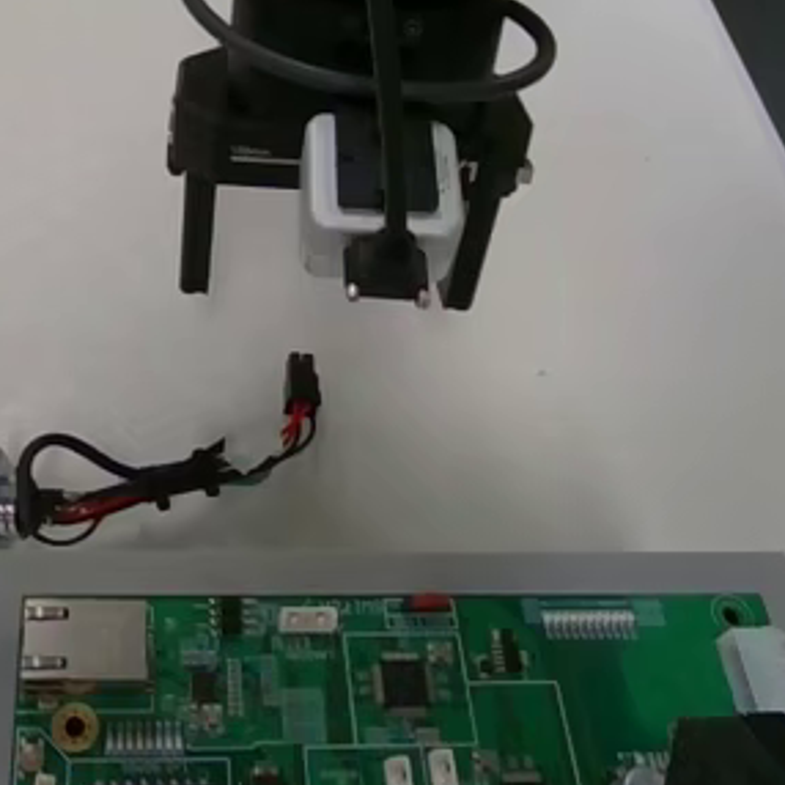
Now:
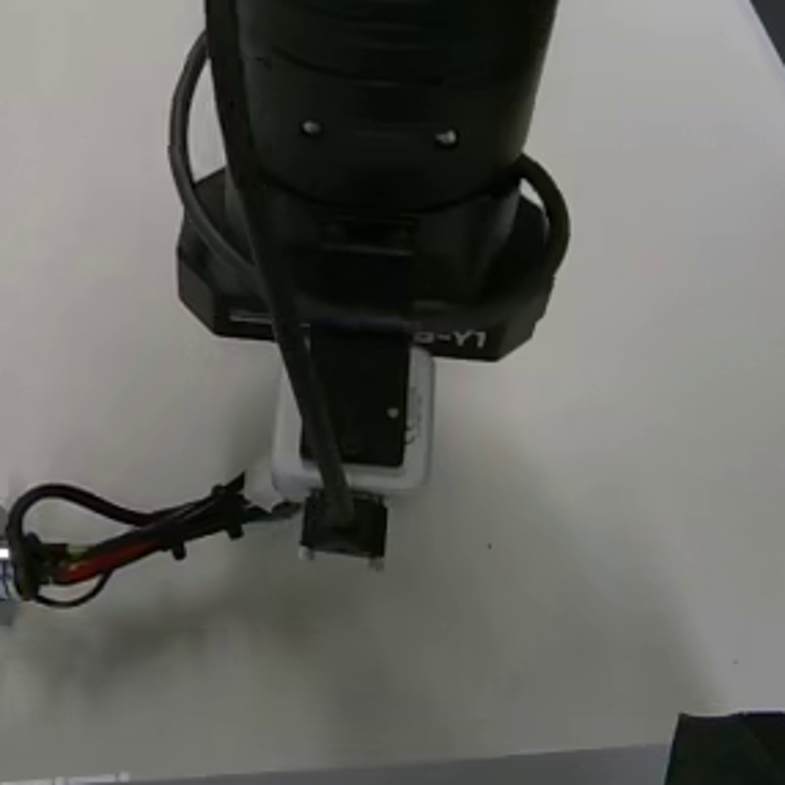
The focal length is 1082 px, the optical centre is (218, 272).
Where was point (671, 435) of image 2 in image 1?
[632, 396]
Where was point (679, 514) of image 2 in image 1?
[636, 465]
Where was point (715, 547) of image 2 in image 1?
[667, 494]
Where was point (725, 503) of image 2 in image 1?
[679, 457]
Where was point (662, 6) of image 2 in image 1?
[643, 29]
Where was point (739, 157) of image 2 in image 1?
[707, 162]
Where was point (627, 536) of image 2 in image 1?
[588, 481]
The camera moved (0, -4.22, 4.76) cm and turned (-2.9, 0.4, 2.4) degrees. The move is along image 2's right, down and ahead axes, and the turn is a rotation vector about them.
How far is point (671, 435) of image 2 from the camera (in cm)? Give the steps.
Match in image 1: (632, 396)
Lens distortion: small
Corrected for the turn = (632, 396) rotated by (2.9, -0.4, -2.4) degrees = (625, 323)
Disparity in y = 323 - 435 = -112 px
Pixels from centre = 323 - 272 = 51 px
Depth = (focal length · move down - pixels from centre · move ahead) / disparity = (1082 · (-4.22) - 51 · 4.76) / (-112) = (-4566.04 - 242.76) / (-112) = -4808.8 / (-112) = 42.9 cm
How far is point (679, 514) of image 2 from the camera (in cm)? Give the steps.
Match in image 1: (636, 465)
Lens distortion: small
Corrected for the turn = (636, 465) rotated by (2.9, -0.4, -2.4) degrees = (631, 391)
Disparity in y = 391 - 514 = -123 px
Pixels from centre = 391 - 272 = 119 px
Depth = (focal length · move down - pixels from centre · move ahead) / disparity = (1082 · (-4.22) - 119 · 4.76) / (-123) = (-4566.04 - 566.44) / (-123) = -5132.48 / (-123) = 41.7 cm
